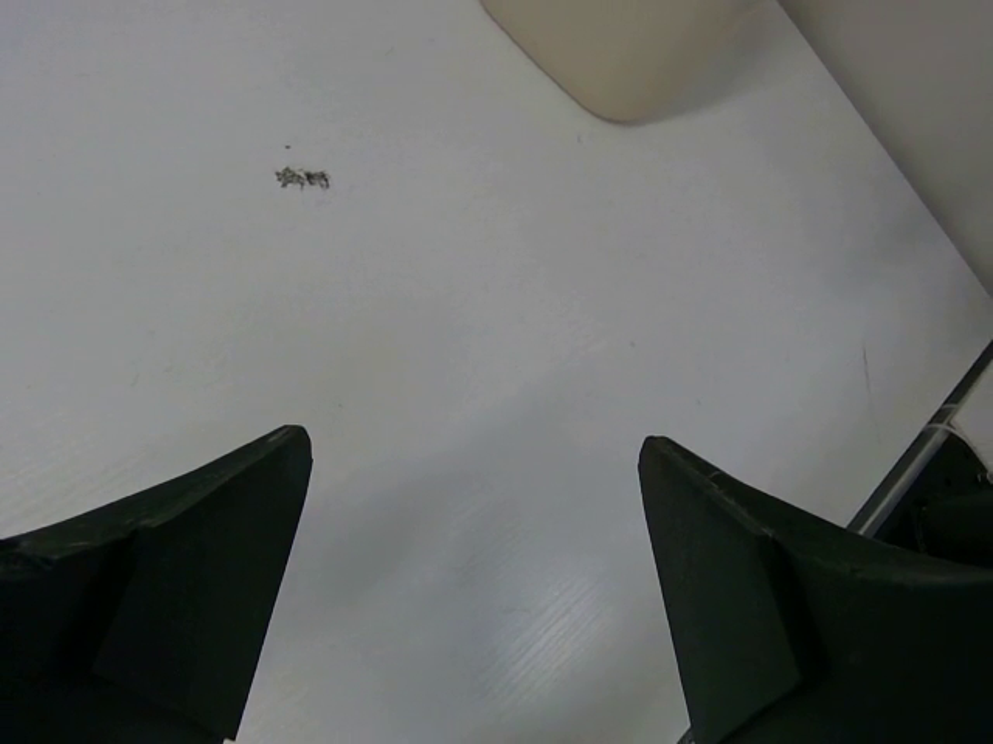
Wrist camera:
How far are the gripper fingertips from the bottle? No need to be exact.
38 cm
